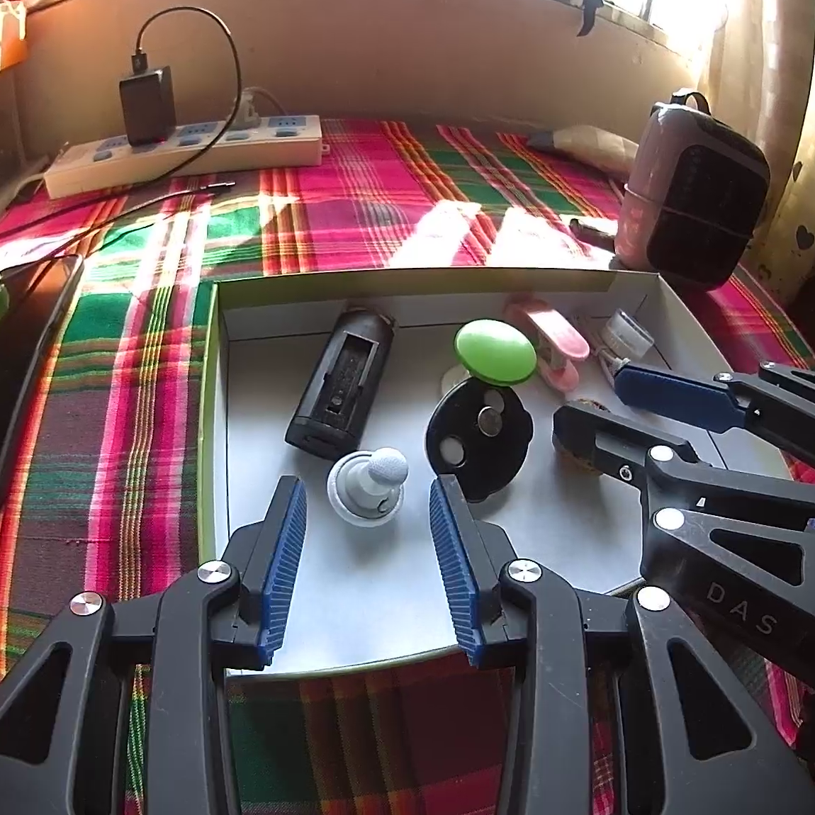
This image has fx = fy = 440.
Input: Between the pink clip and the image centre, which has the larger pixel x-coordinate, the object or the centre?
Output: the object
Input: If a tool sweeps the black disc rightward in the camera image, does the black disc get closer to the power strip?
Output: no
Input: After turning this image 90 degrees to the left, is the power strip in the bottom or top half?
Output: bottom
Input: Suppose the image were accidentally flipped top-to-bottom. On which side of centre would the pink clip then be, right or left?
Output: right
Input: Scanning the photo bottom row first and moving up, which gets encountered later, the pink clip or the power strip?
Output: the power strip
